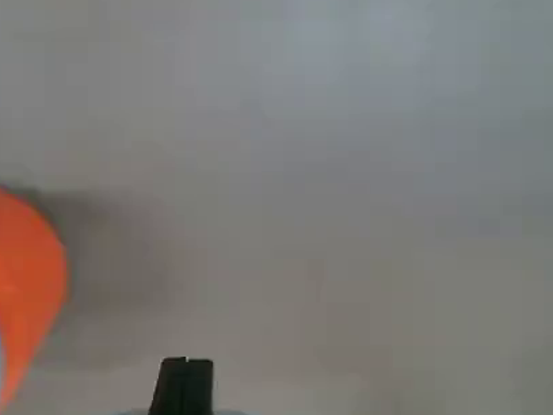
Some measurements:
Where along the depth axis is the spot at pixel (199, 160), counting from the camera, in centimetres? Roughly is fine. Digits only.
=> 54
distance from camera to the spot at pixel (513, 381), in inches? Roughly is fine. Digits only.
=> 26
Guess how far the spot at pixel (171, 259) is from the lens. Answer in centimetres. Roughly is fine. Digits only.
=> 56
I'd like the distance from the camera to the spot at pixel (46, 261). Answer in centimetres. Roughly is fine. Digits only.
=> 48
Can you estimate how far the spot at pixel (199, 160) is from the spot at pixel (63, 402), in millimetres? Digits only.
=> 308
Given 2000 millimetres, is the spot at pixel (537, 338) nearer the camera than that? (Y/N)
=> Y.
